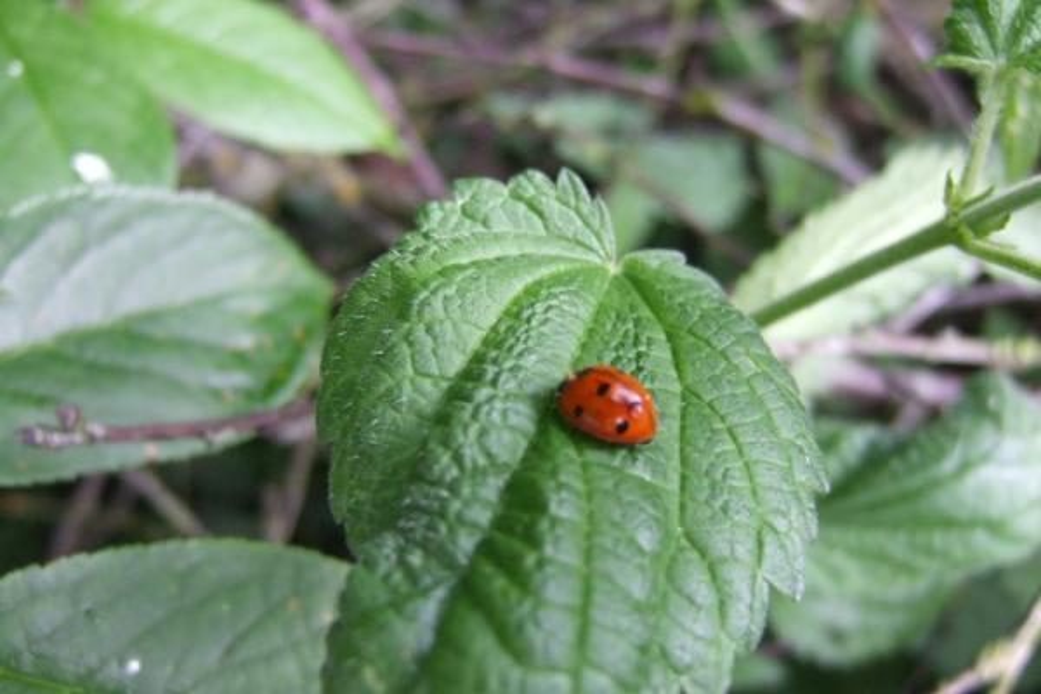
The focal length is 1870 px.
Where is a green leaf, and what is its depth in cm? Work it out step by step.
Location: (857, 240)
Edges: (767, 330), (960, 162)
Size in pixels = sqrt((960 - 767)^2 + (330 - 162)^2) = 256 px
Physical size ≈ 2.2 cm
Distance = focal length * physical size / size in pixels = 1870 * 2.2 / 256 = 16.1 cm
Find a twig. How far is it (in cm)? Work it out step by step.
Location: (628, 84)
Edges: (368, 32), (864, 167)
Size in pixels = sqrt((864 - 368)^2 + (167 - 32)^2) = 514 px
Physical size ≈ 6.0 cm
Distance = focal length * physical size / size in pixels = 1870 * 6.0 / 514 = 21.8 cm
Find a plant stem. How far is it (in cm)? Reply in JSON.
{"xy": [982, 132], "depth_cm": 12.9}
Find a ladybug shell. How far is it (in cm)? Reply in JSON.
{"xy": [608, 406], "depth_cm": 11.4}
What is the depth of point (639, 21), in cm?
24.5
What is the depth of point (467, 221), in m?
0.128
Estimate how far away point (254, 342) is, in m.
0.154
